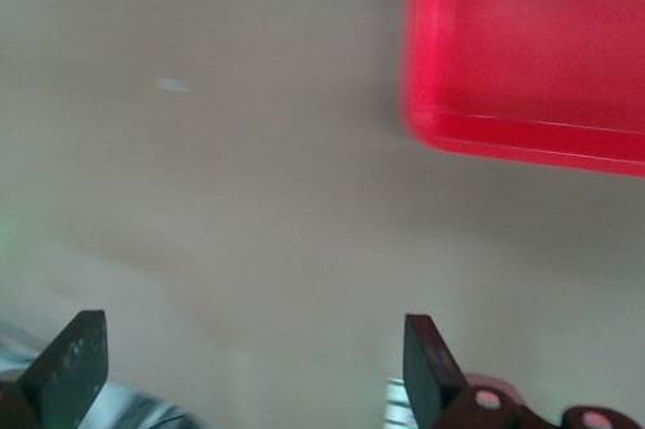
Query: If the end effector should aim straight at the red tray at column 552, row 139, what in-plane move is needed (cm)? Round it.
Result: right 22 cm / up 3 cm
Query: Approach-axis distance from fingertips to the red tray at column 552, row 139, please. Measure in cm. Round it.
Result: 25 cm
